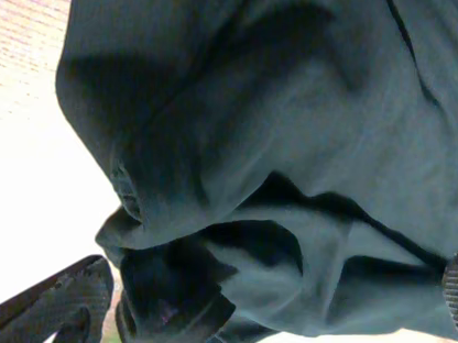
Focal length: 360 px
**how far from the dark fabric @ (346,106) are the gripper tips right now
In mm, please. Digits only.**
111

